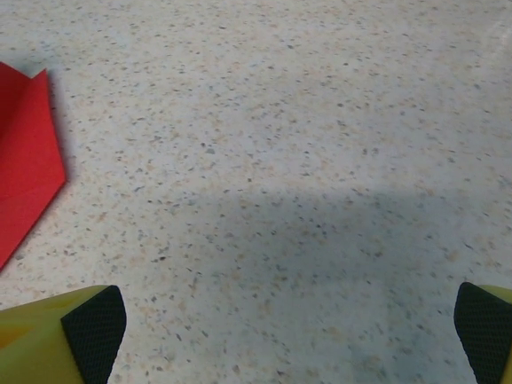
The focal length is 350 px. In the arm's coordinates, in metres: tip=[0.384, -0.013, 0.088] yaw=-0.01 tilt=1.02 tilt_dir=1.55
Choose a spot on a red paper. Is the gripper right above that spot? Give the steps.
Red paper: at (32, 173)
Going straight down, the gripper lands at: (287, 341)
Error right in the picture: about -0.148 m
Error up in the picture: about 0.088 m
Picture right, in the arm's axes = (cos(yaw), sin(yaw)) = (cos(-0.01), sin(-0.01)) = (1.000, -0.010)
Picture up, in the arm's axes = (-sin(yaw), cos(yaw)) = (0.010, 1.000)
Move = error right * picture right + error up * picture up = -0.148 * (1.000, -0.010) + 0.088 * (0.010, 1.000) = (-0.147, 0.089) m
Goal = tip + move = (0.384, -0.013) + (-0.147, 0.089) = (0.237, 0.076) m
Distance to move = sqrt((-0.147)^2 + 0.089^2) = 0.172 m
Lined up (within 0.02 m)? 0.172 >= 0.02, so no
